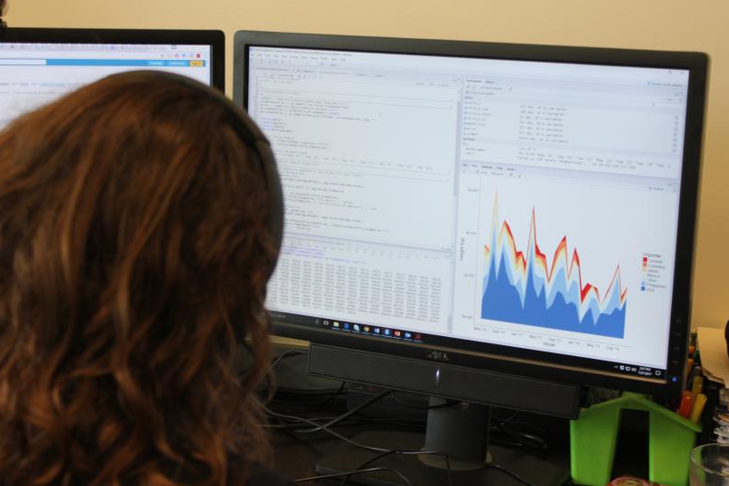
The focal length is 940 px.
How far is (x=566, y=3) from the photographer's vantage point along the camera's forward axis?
4.15ft

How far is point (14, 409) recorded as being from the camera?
22.6 inches

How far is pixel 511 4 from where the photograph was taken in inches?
51.0

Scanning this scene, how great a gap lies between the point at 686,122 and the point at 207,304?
0.58 metres

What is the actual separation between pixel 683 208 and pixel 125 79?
603mm

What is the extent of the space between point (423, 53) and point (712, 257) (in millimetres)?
507

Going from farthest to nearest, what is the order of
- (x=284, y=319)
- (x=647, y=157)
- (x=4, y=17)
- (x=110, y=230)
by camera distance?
(x=4, y=17) → (x=284, y=319) → (x=647, y=157) → (x=110, y=230)

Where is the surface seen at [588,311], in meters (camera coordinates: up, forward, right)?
(-0.07, 1.01, 0.24)

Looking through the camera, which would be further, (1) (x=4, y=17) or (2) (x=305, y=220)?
(1) (x=4, y=17)

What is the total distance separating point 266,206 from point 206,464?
0.17 meters

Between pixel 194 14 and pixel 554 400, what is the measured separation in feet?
2.77

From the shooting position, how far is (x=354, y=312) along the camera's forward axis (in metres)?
1.12

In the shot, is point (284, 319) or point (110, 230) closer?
point (110, 230)

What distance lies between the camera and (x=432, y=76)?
1.05m

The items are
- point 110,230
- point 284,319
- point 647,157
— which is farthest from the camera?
point 284,319

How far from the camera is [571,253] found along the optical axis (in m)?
1.01

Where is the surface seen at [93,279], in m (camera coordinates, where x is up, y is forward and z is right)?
(-0.02, 0.57, -0.16)

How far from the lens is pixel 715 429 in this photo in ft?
3.39

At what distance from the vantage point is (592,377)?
1.02 meters

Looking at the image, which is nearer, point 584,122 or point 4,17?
point 584,122

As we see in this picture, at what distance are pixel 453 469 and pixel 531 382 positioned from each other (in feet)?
0.48

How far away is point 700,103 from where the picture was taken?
0.95 m

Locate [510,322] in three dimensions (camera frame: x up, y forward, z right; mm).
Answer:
(-90, 1050, 163)
